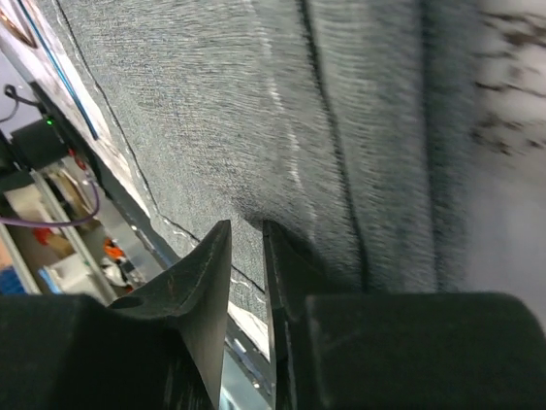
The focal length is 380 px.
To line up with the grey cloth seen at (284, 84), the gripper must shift right.
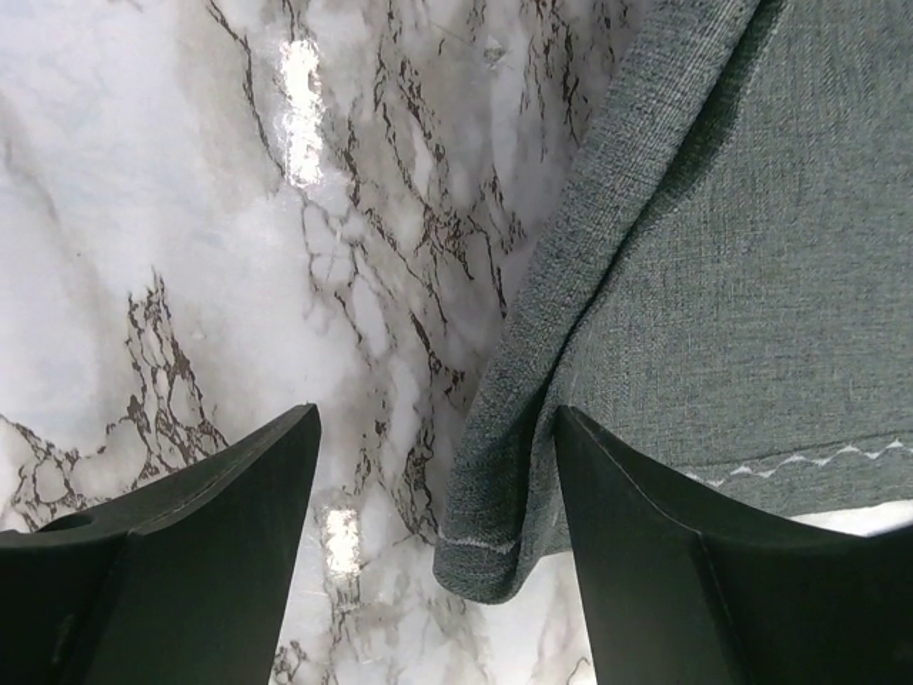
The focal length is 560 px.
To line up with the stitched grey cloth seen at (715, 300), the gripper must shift right.
